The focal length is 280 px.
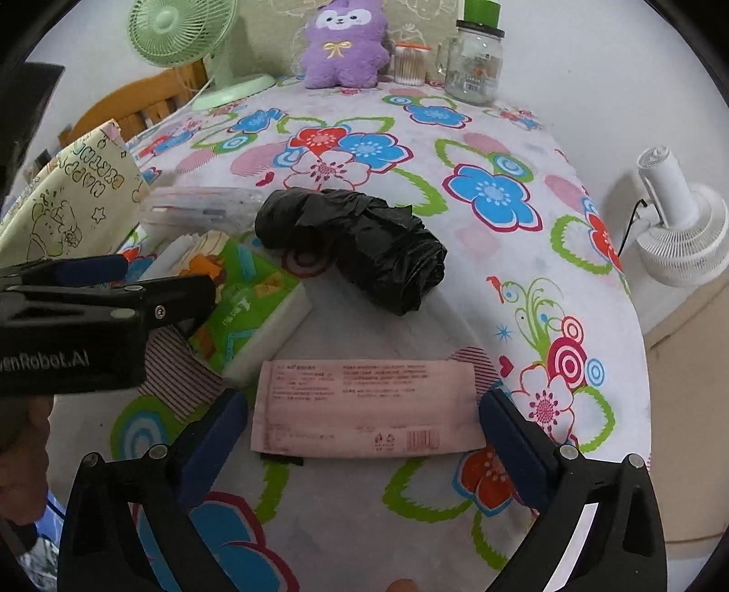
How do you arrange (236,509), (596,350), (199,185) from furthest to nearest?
(199,185)
(596,350)
(236,509)

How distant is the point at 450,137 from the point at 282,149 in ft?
0.547

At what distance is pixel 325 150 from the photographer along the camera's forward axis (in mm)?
216

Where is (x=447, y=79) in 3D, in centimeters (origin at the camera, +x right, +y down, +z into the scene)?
(13.0, -35.7, 30.6)

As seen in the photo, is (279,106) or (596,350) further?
(279,106)

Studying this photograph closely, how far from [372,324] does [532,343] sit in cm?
8.3

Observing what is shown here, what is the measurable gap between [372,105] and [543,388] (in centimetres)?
35.1

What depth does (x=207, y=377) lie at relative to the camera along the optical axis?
4.59 inches

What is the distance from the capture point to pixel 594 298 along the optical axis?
0.138 meters

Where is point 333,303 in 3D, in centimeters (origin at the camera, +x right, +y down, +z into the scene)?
(-1.4, -0.4, 13.6)

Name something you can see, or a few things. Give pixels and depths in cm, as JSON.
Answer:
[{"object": "flat pink packet", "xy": [364, 405], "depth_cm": 10.4}]

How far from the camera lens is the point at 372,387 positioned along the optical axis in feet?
0.351

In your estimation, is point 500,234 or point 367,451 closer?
point 367,451

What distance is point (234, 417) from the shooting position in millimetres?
91

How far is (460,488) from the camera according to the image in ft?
0.303

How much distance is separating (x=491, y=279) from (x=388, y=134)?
0.185 meters

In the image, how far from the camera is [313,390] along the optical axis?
0.106m

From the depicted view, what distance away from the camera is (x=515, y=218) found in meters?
0.172
